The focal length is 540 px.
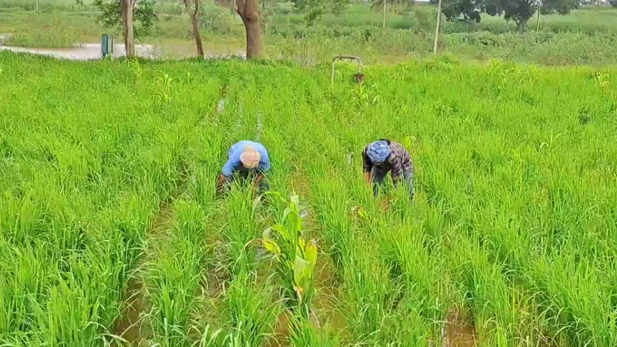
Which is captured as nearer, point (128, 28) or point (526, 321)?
point (526, 321)

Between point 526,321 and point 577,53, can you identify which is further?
point 577,53

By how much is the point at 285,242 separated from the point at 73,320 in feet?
3.92

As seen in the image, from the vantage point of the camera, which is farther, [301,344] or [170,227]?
[170,227]

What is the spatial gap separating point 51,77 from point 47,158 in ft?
17.6

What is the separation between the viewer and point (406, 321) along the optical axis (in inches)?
86.2

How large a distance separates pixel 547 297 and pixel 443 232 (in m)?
0.76

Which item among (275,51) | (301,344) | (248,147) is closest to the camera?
(301,344)

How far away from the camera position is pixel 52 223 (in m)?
2.98

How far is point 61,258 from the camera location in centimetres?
262

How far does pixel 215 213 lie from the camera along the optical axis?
3415 millimetres

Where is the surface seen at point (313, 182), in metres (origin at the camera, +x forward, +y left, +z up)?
(3.99, -0.03, -0.06)

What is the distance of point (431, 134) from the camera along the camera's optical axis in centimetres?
561

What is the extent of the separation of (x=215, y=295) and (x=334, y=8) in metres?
14.5

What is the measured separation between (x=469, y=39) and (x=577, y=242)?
2594 centimetres

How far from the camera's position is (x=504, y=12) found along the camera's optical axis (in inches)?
1368

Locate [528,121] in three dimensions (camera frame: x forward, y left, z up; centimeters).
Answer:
(633, -262, 62)

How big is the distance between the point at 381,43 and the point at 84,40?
49.7 ft

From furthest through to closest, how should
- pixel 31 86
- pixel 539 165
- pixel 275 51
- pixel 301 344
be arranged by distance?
1. pixel 275 51
2. pixel 31 86
3. pixel 539 165
4. pixel 301 344

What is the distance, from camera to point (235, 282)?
243cm

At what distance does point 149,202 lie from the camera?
3.48 metres

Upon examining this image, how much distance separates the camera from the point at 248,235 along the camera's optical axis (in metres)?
3.01

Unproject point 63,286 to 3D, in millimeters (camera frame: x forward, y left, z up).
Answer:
(2208, 998, -461)
